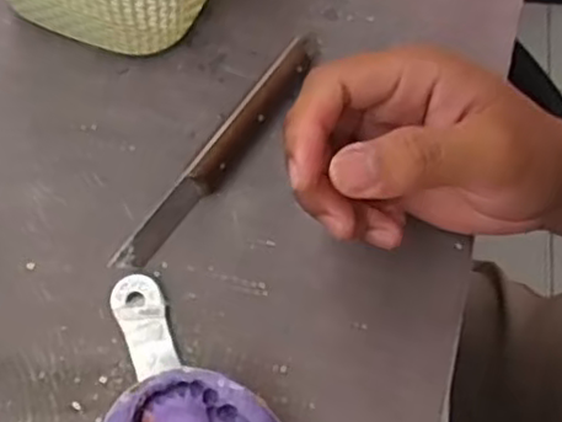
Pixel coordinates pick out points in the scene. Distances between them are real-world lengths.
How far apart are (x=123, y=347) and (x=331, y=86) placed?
5.45 inches

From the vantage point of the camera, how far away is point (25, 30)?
0.371 metres

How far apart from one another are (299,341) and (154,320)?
62mm

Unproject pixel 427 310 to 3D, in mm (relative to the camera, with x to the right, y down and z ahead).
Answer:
(62, 42, 337)

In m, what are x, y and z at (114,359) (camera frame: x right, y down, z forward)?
(-0.069, 0.061, 0.315)

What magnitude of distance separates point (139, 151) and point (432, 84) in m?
0.141

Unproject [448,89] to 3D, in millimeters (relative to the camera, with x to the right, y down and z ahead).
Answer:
(62, -46, 288)

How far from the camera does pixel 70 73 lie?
1.202 ft

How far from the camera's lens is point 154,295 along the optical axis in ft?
1.062

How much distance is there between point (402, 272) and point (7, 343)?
0.565 feet

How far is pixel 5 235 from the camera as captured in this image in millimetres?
331

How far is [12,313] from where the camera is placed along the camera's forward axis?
31.8cm

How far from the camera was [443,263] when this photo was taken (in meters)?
0.347

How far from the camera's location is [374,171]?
0.877ft

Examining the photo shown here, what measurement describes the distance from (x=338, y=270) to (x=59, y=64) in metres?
0.170

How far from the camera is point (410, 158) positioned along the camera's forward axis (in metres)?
0.266

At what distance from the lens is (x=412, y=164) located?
0.266 meters

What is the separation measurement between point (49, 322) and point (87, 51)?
13.7 cm
